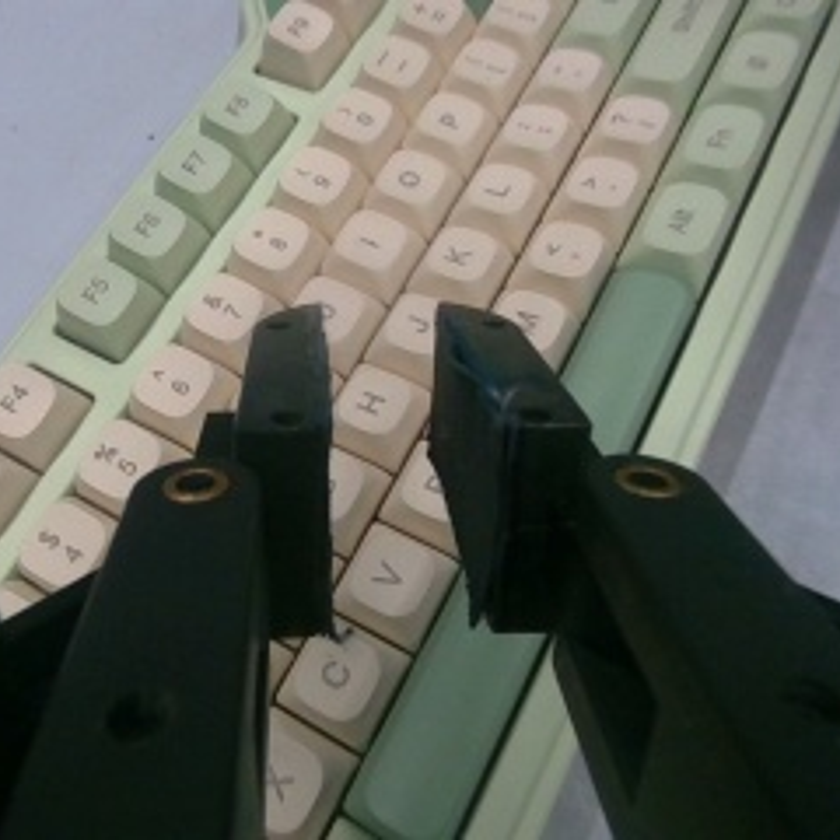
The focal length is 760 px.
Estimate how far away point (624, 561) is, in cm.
7.0
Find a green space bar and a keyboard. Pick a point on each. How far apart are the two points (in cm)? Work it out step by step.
Green space bar: pixel (418, 778), depth ≈ 12.0 cm
Keyboard: pixel (526, 159), depth ≈ 16.9 cm
Gap across the image ≈ 11.9 cm
Depth gap = 16.9 - 12.0 = 4.9 cm
Total distance = √(gap across the image² + depth gap²) = √(11.9² + 4.9²) = 12.9 cm
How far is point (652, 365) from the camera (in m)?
0.143
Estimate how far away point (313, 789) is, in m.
0.120
